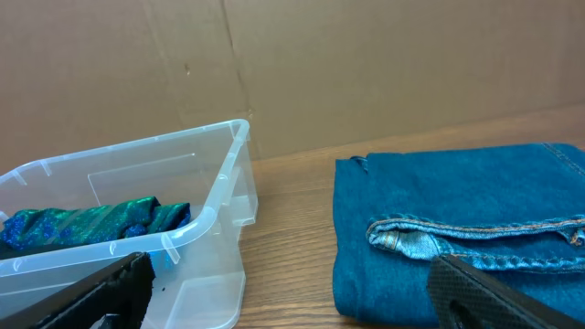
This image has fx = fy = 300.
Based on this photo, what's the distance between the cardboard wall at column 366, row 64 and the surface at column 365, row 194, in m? ~0.319 metres
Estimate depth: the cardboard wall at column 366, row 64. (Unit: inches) ~22.1 inches
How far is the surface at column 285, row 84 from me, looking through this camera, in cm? ~58.2 centimetres
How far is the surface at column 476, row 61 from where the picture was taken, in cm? ~55.1 centimetres
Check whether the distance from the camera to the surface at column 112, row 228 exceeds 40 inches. No
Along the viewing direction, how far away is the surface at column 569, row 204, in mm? ~287 millimetres
